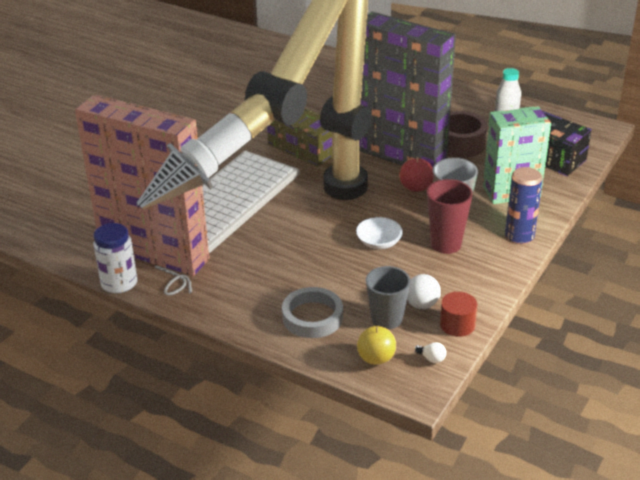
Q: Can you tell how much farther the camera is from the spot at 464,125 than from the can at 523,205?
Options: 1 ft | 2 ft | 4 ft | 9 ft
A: 1 ft
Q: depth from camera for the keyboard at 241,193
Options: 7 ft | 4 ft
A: 7 ft
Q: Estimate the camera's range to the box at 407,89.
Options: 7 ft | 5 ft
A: 7 ft
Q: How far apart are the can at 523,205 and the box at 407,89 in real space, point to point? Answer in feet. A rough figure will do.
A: 1 ft
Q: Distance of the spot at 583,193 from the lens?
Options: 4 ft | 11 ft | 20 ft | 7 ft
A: 7 ft
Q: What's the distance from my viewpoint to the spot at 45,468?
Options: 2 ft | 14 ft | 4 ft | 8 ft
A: 8 ft
